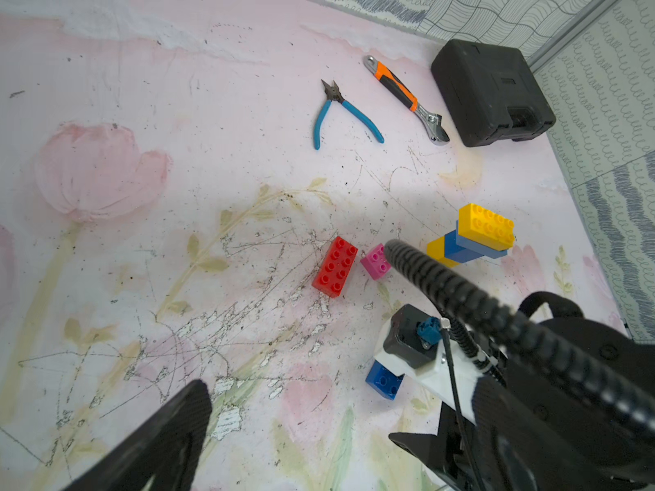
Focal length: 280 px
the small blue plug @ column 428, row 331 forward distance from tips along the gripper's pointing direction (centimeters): 9
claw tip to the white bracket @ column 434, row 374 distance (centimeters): 13
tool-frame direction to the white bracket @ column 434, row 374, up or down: down
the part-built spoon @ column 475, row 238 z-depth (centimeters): 32
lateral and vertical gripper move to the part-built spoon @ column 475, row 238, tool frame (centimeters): right: 15, then down: 5
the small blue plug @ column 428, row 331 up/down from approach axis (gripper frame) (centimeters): down: 6
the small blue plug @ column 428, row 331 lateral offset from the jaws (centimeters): right: 7
